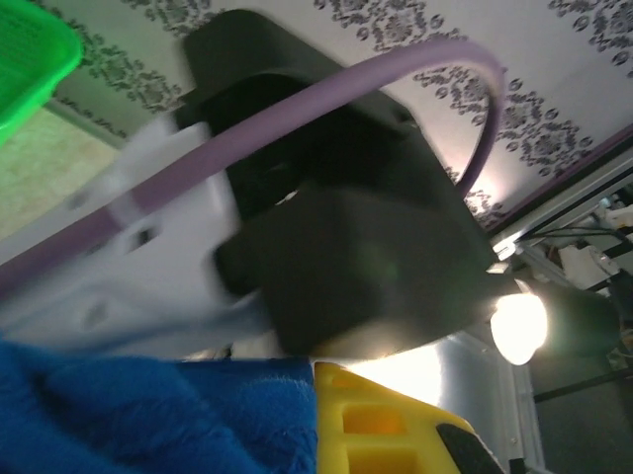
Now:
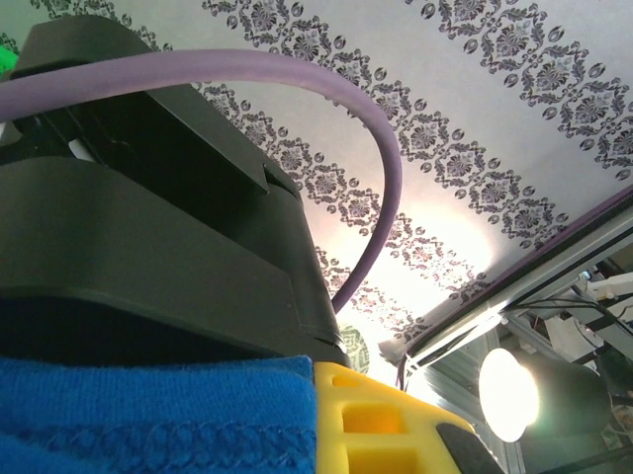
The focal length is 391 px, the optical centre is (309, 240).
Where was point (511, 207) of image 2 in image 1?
[532, 133]
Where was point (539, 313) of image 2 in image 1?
[555, 242]
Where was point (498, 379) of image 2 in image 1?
[511, 307]
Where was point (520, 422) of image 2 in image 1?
[530, 346]
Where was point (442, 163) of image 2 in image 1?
[459, 87]
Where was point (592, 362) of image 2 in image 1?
[606, 290]
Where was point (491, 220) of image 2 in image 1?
[509, 148]
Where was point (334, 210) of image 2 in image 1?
hidden
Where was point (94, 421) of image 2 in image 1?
on the gripper
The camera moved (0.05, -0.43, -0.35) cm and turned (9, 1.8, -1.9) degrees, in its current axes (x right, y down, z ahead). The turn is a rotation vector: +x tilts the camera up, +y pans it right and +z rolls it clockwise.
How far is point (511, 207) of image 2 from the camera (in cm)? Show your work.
Same point in image 1: (532, 133)
Lens distortion: small
With the camera's turn undone = (532, 133) rotated by (-9, -1.8, 1.9) degrees = (512, 205)
Parallax in y = 205 - 207 = -2 px, too small to triangulate
Depth: about 50.4 cm
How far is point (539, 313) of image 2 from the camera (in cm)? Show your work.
Same point in image 1: (555, 242)
Lens distortion: small
With the camera's turn undone = (555, 242) rotated by (-9, -1.8, 1.9) degrees = (540, 311)
Parallax in y = 311 - 313 = -2 px, too small to triangulate
Depth: about 54.6 cm
